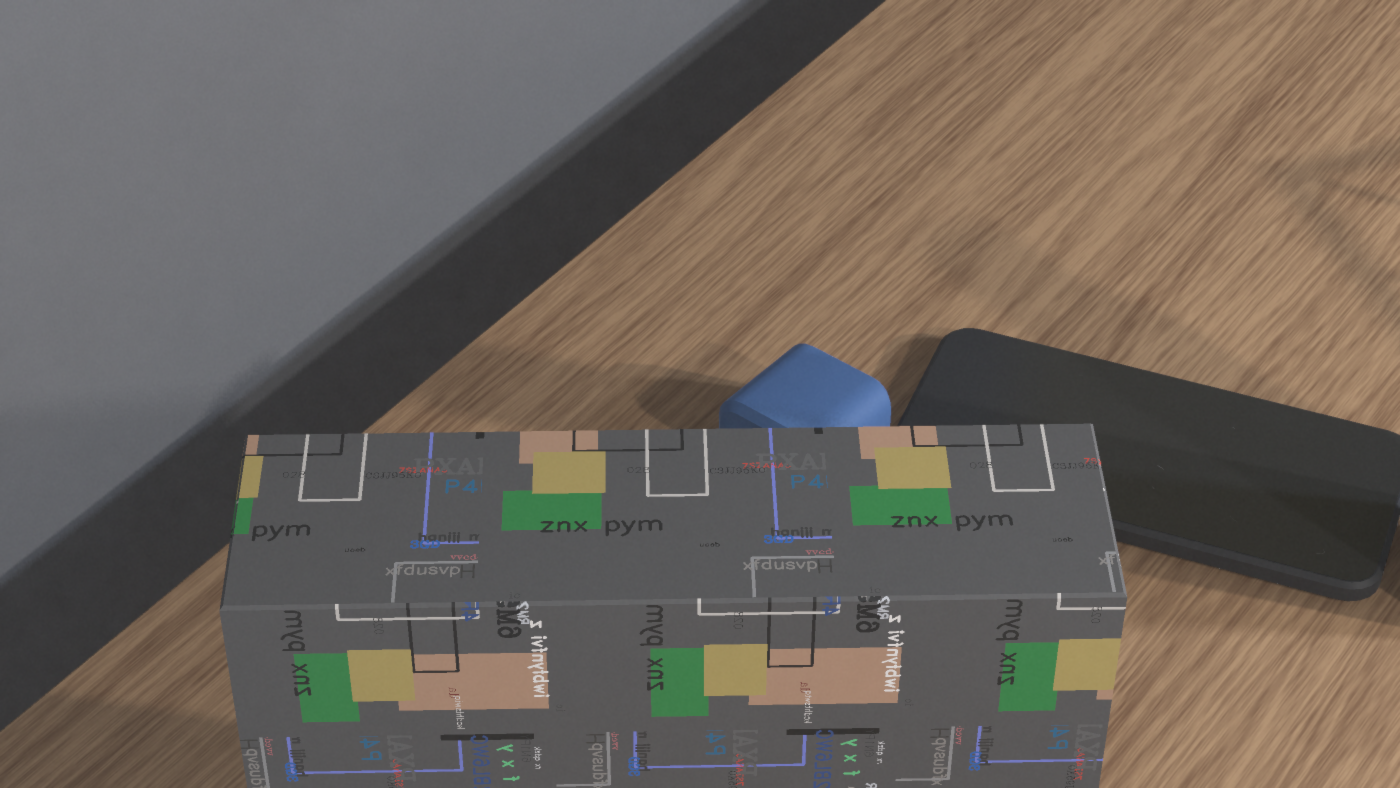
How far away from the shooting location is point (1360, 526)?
0.840 meters

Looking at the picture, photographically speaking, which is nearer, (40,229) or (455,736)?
(455,736)

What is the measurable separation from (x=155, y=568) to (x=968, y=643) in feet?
1.339

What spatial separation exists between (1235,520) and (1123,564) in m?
0.037

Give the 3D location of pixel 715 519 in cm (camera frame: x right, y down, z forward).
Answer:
(0.4, 2.8, 62.5)

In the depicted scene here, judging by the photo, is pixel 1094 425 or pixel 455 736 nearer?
pixel 455 736

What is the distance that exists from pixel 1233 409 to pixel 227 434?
1.113 feet

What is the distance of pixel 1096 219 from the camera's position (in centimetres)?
96.9

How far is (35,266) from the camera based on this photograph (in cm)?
83.0

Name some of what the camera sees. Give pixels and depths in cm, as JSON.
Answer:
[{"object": "phone", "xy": [1192, 460], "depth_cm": 86.2}]

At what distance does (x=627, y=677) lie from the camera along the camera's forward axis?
0.621m

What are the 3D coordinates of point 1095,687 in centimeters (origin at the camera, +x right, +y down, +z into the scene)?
(9.0, 6.7, 62.7)

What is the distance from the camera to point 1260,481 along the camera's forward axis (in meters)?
0.855

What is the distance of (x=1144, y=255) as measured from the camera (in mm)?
954

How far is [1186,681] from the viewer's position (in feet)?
2.633

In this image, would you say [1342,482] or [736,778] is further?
[1342,482]

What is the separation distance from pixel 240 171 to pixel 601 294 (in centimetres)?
12.9

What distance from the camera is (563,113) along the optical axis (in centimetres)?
104.7
